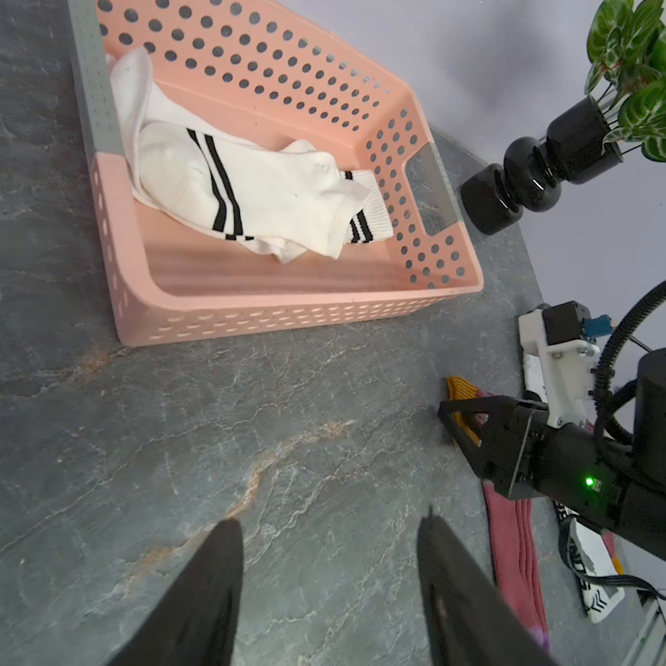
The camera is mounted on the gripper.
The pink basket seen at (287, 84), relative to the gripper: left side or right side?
left
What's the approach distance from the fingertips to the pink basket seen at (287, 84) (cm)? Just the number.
31.4
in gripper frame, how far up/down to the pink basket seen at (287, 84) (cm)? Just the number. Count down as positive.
-11.8
